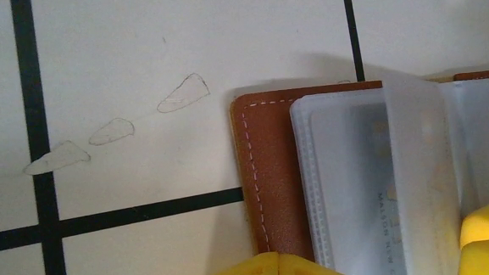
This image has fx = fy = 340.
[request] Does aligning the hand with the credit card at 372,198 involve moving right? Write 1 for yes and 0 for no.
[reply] 1
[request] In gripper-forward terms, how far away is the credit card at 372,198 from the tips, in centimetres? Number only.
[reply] 1.7
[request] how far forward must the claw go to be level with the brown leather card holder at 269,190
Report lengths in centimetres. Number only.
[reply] 1.2
